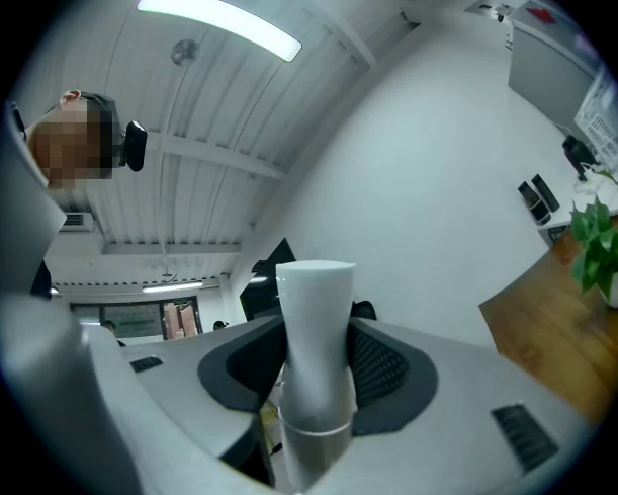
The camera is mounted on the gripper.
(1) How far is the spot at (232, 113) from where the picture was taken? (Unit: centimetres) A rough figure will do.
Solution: approx. 106 cm
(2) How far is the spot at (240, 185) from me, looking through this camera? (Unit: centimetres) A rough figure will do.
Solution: approx. 182 cm
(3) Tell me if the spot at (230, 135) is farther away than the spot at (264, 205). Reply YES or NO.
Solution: NO
